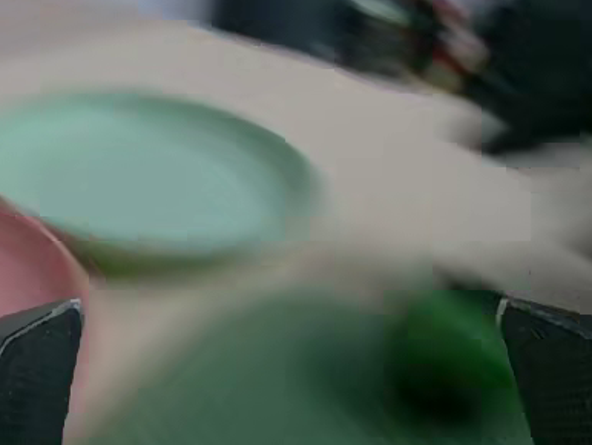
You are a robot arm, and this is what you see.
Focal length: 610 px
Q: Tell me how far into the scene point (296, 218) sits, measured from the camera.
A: 33.0 centimetres
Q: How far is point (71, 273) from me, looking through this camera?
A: 23.1 centimetres
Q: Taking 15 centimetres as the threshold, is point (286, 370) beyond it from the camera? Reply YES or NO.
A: YES
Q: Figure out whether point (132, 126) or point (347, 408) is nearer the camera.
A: Point (347, 408)
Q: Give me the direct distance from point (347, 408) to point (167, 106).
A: 27.2 centimetres
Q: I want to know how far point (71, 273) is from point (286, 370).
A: 9.4 centimetres
